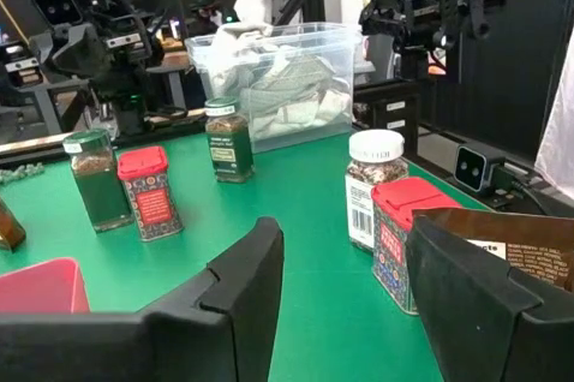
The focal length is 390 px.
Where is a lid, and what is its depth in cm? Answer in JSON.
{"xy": [374, 143], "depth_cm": 34.9}
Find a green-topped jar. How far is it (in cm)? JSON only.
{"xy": [227, 131], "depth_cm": 52.2}
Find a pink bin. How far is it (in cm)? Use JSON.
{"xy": [43, 287], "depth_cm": 27.5}
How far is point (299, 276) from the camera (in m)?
0.377
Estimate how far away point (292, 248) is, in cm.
42.0
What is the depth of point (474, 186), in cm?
47.8
